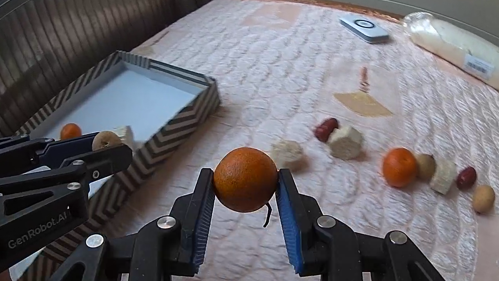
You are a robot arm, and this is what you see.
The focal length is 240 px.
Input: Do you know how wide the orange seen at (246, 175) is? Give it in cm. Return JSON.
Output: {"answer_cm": 2.9}
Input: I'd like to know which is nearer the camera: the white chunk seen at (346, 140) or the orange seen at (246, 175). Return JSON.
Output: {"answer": "orange"}
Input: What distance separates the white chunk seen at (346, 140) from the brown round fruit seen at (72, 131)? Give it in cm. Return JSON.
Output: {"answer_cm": 30.3}
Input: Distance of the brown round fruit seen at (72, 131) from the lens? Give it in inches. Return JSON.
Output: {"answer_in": 9.6}
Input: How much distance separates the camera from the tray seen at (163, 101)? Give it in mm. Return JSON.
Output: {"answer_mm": 301}
